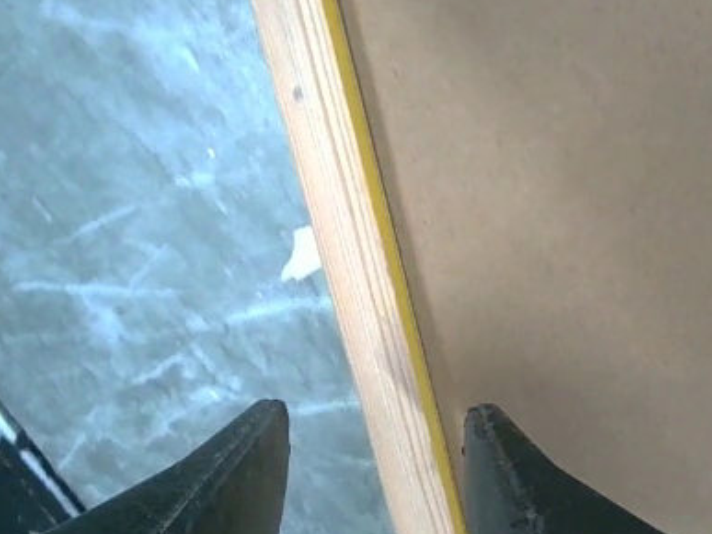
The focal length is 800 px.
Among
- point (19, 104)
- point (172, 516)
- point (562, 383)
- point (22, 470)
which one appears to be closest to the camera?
point (172, 516)

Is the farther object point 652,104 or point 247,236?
point 247,236

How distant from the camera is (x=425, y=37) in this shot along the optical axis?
0.17 metres

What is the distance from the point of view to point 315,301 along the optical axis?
0.664ft

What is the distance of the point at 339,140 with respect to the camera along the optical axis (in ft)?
0.59

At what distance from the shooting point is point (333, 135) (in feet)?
0.59

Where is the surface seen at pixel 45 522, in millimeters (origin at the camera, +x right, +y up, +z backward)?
(-97, -80, -250)

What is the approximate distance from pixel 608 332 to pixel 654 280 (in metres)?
0.02

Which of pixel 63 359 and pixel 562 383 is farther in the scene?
pixel 63 359

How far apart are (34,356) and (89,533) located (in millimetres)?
163

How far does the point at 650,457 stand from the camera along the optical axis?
18.2 cm

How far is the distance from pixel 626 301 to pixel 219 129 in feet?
0.34

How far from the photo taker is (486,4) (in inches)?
6.48

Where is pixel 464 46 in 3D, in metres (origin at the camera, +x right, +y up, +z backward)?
(0.023, 0.046, -0.168)

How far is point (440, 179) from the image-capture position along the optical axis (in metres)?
0.18

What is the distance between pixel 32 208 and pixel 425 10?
12.0 cm

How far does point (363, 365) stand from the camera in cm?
19.6

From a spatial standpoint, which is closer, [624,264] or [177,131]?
[624,264]

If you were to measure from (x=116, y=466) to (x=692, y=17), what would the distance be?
0.630 ft

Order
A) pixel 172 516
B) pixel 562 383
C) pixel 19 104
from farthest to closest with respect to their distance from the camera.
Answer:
pixel 19 104, pixel 562 383, pixel 172 516

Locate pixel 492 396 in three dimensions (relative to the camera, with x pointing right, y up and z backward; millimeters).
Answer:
(33, -31, -189)

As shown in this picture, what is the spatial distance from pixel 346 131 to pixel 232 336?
0.07 metres

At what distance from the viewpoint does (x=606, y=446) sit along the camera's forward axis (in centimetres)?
18.5
